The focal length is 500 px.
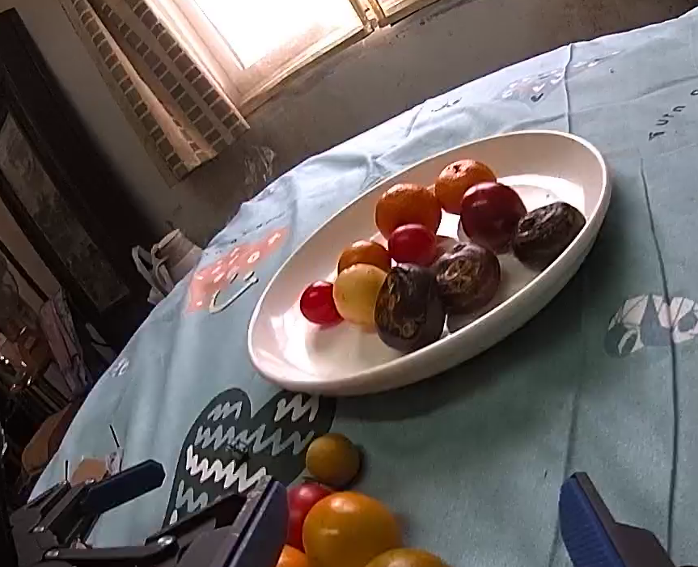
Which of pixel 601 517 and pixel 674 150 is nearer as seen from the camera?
pixel 601 517

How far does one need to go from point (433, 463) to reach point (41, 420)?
11.334ft

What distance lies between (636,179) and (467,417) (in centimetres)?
17.8

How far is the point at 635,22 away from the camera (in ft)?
2.850

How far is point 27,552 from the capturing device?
16.2 cm

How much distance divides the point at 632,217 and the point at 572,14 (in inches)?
37.97

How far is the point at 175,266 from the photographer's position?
1.225 metres

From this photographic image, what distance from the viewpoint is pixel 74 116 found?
1578 millimetres

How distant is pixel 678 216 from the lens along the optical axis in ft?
0.685

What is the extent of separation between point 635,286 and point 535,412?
3.01 inches

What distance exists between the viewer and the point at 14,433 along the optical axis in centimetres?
319.4

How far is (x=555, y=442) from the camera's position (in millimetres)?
168

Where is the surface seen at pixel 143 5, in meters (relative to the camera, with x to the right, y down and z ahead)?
(-0.597, -0.788, 1.151)

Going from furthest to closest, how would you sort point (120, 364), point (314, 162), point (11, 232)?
1. point (11, 232)
2. point (314, 162)
3. point (120, 364)

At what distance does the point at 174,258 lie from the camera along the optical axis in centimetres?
122.2

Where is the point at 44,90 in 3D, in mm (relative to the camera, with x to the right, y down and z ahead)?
(-1133, -736, 1481)

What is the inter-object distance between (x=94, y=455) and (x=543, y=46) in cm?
115.2

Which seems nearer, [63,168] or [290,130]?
[290,130]

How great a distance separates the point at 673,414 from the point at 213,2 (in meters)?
1.569

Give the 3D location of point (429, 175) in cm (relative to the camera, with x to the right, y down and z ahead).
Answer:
(6.6, -9.2, 41.0)

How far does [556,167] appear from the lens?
31.4cm

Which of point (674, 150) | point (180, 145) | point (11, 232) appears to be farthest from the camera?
point (11, 232)

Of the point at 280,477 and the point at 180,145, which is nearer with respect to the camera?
the point at 280,477
